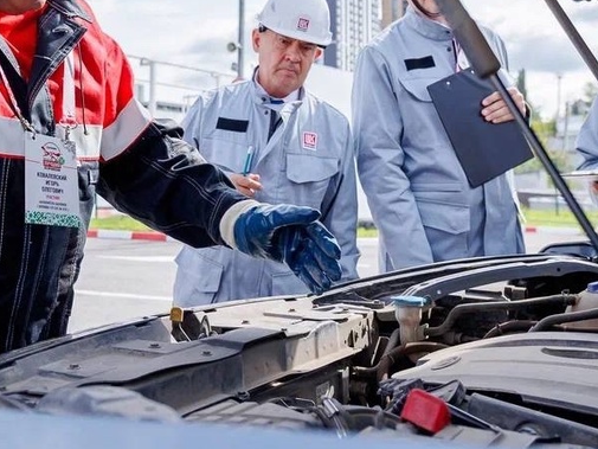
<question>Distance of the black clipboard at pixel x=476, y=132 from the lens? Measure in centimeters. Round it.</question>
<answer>The camera is 261 cm from the black clipboard at pixel x=476, y=132.</answer>
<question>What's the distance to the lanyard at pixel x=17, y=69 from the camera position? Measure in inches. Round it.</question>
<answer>Estimated at 67 in.</answer>
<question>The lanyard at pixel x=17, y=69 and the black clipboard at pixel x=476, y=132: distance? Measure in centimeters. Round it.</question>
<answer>Close to 129 cm.</answer>
